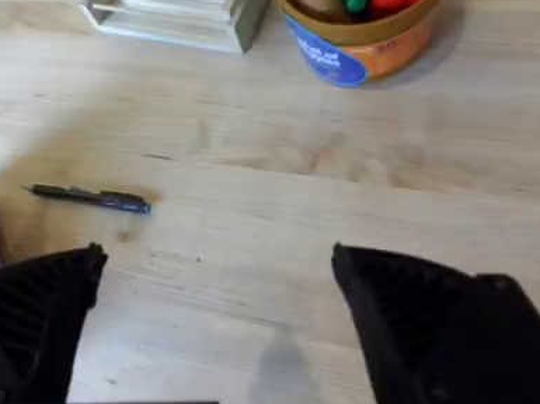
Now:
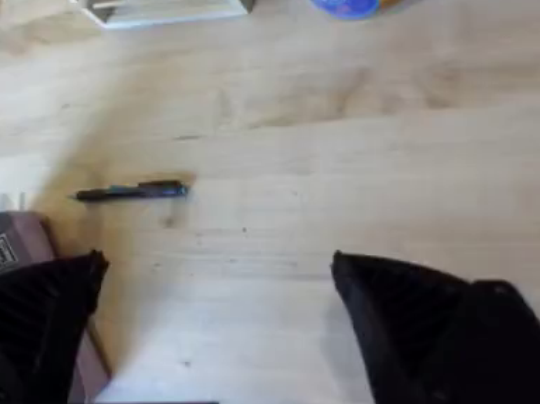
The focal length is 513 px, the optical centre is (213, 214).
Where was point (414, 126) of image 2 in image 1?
[376, 198]
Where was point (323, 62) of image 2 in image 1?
[304, 118]
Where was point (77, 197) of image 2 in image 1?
[33, 189]
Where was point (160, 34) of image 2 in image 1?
[152, 50]
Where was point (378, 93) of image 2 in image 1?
[349, 159]
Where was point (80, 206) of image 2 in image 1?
[34, 200]
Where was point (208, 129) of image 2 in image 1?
[181, 154]
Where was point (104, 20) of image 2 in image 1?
[99, 22]
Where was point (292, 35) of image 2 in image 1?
[280, 86]
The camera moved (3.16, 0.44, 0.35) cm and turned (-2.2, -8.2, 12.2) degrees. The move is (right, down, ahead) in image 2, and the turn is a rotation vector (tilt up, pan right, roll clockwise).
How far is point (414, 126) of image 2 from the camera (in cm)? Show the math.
Same point in image 1: (376, 198)
Lens distortion: small
With the camera's turn undone = (376, 198) rotated by (2.2, 8.2, -12.2) degrees = (452, 133)
Disparity in x = 452 - 414 = 38 px
Pixels from centre = 452 - 213 = 239 px
Depth = (focal length * move right - pixels from centre * move ahead) / disparity = (513 * 3.16 - 239 * 0.35) / 38 = (1621.08 - 83.65) / 38 = 1537.43 / 38 = 40.5 cm
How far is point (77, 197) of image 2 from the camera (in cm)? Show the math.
Same point in image 1: (33, 189)
Lens distortion: small
With the camera's turn undone = (33, 189) rotated by (2.2, 8.2, -12.2) degrees = (108, 200)
Disparity in x = 108 - 77 = 31 px
Pixels from centre = 108 - 213 = -105 px
Depth = (focal length * move right - pixels from centre * move ahead) / disparity = (513 * 3.16 - (-105) * 0.35) / 31 = (1621.08 - (-36.75)) / 31 = 1657.83 / 31 = 53.5 cm
